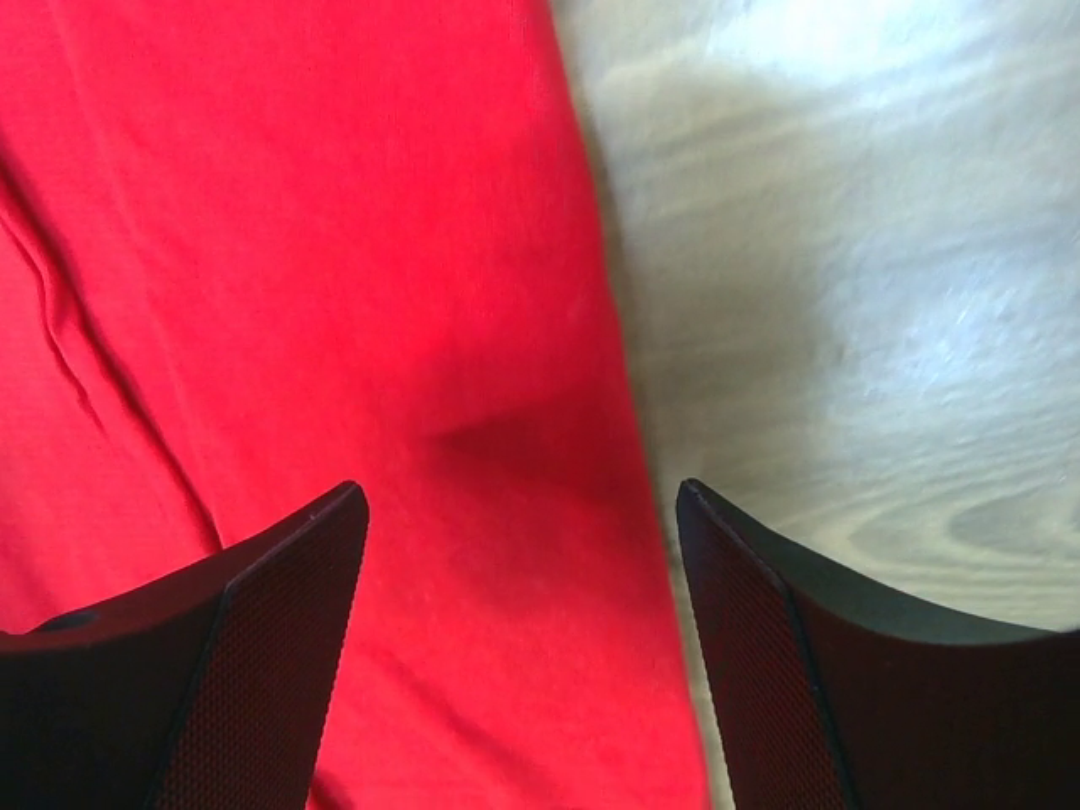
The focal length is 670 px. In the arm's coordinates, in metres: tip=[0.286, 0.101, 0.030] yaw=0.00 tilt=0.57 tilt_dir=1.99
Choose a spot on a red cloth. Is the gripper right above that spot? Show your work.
Red cloth: at (301, 265)
Where the gripper would land: (537, 465)
Gap right in the picture: about -0.057 m
Gap up in the picture: about 0.048 m
Picture right, in the arm's axes = (cos(yaw), sin(yaw)) = (cos(0.00), sin(0.00)) = (1.000, 0.000)
Picture up, in the arm's axes = (-sin(yaw), cos(yaw)) = (0.000, 1.000)
Move = gap right * picture right + gap up * picture up = -0.057 * (1.000, 0.000) + 0.048 * (0.000, 1.000) = (-0.057, 0.048) m
New position = tip + move = (0.286, 0.101) + (-0.057, 0.048) = (0.229, 0.149) m
Distance to move = sqrt((-0.057)^2 + 0.048^2) = 0.075 m
Lined up (within 0.02 m)? 0.075 >= 0.02, so no
